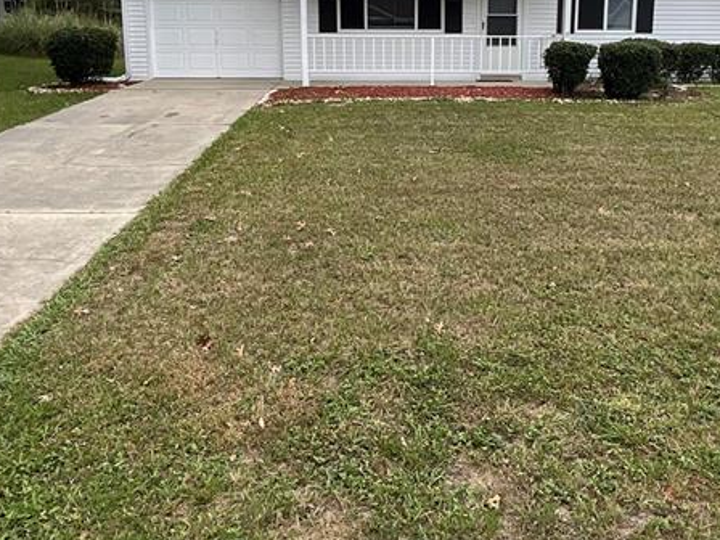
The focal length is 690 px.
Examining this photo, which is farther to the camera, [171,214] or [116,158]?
[116,158]

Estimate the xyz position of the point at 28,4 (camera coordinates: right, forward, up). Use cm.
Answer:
(-1341, 2783, 1097)

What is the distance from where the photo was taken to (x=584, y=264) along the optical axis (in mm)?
4221

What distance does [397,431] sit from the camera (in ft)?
8.83

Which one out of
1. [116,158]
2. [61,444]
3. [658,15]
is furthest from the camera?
[658,15]

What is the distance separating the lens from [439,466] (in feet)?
8.19

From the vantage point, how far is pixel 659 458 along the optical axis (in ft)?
8.06

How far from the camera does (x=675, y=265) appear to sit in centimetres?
415

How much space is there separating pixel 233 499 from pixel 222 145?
6.02 metres

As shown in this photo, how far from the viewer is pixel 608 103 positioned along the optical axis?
1073 centimetres

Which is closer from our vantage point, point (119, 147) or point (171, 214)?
point (171, 214)

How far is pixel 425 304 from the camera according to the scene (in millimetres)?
3726

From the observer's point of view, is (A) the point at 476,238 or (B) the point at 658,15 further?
(B) the point at 658,15

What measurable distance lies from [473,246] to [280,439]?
2281 millimetres

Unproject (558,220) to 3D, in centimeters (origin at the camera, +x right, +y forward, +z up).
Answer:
(148, 506, 39)

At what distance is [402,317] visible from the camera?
3.59 metres

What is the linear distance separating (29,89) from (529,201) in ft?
36.5

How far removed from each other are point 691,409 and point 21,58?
2310 cm

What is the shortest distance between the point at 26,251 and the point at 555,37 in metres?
11.6

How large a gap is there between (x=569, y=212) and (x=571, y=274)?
130 centimetres

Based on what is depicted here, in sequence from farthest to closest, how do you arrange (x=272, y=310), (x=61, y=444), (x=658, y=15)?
1. (x=658, y=15)
2. (x=272, y=310)
3. (x=61, y=444)

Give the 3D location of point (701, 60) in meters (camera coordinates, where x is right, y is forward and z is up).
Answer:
(6.97, 13.06, 4.28)

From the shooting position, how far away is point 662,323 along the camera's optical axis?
341 cm
